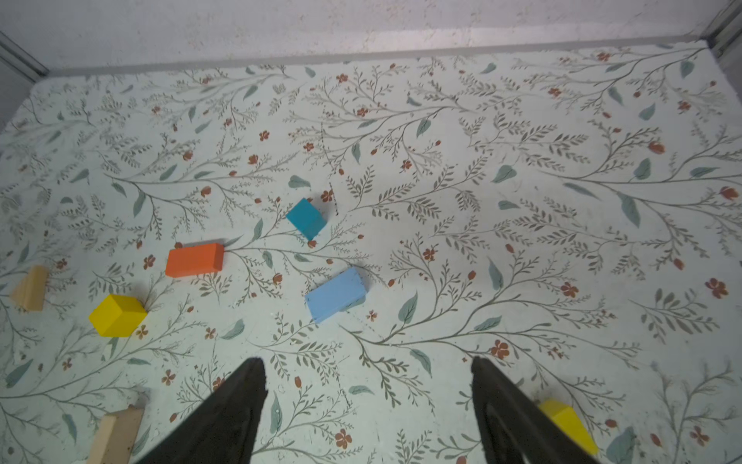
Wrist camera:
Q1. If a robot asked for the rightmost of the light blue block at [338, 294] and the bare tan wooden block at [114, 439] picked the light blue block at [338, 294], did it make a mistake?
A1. no

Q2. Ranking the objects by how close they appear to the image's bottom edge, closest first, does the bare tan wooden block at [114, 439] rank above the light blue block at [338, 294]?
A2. yes

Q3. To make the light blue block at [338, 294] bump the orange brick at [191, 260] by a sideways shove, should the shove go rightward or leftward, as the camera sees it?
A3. leftward

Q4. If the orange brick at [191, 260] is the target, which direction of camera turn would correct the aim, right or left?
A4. left

